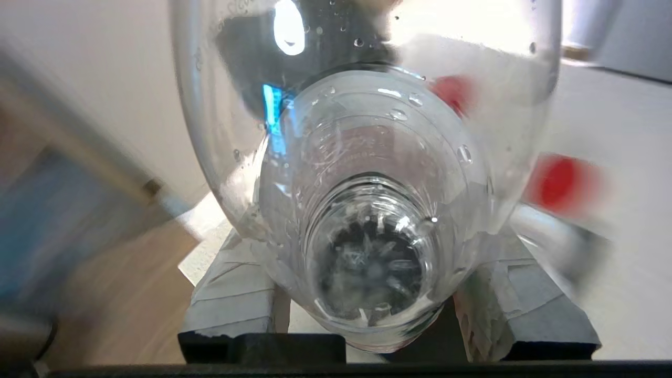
Q1. I'd like to know the distance between the surface at (29, 352) and the surface at (648, 256).
A1. 1911 millimeters.

Q2. Which one is closer up, the surface at (29, 352) or the surface at (648, 256)?
A2. The surface at (648, 256).

Q3. Please tell me the depth of the surface at (643, 340) as seen from the camera.
A3. 316 millimeters.

